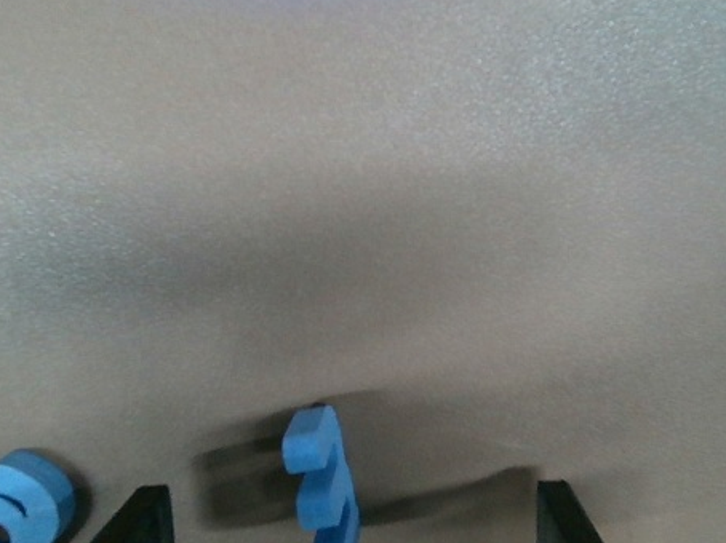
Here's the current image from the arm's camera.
Query: Would lifting the rounded blue letter at (8, 518) straight up in the picture leave it on the left side of the image?
Result: Yes
Query: From the camera's view, which way, left or right, would the rounded blue letter at (8, 518) need to slide to meet the gripper?
Result: Right
